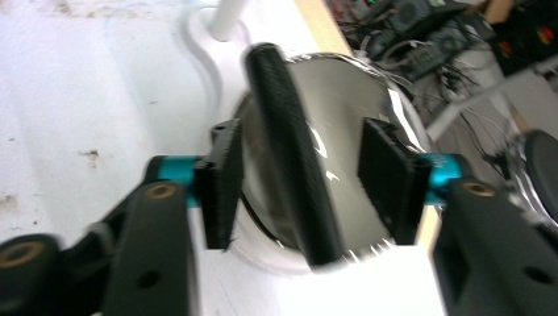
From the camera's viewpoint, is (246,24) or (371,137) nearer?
(371,137)

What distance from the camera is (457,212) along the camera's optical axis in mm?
69

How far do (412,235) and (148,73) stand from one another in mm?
224

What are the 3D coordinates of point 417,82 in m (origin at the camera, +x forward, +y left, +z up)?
(1.539, -0.758, 0.413)

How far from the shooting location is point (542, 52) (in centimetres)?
189.7

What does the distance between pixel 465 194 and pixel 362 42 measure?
149.2 centimetres

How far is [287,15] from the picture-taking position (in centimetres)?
32.6

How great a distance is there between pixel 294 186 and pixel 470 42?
152.6cm

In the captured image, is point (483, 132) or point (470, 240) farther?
point (483, 132)

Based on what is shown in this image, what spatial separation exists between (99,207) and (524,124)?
2340 mm

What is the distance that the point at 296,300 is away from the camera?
22.6cm

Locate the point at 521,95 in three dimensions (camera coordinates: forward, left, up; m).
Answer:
(1.313, -1.130, 0.292)

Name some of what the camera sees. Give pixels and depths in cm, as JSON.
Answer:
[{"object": "black textured strap", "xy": [283, 132], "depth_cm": 11.9}, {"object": "shiny bowl", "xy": [342, 111], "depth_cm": 18.0}]

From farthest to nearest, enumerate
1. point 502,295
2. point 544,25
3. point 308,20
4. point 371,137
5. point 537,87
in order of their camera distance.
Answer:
point 544,25, point 537,87, point 308,20, point 371,137, point 502,295

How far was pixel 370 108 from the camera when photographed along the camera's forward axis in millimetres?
178

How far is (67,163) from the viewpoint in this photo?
186 mm

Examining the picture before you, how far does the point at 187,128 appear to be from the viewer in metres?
0.230

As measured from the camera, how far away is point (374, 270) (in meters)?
0.268
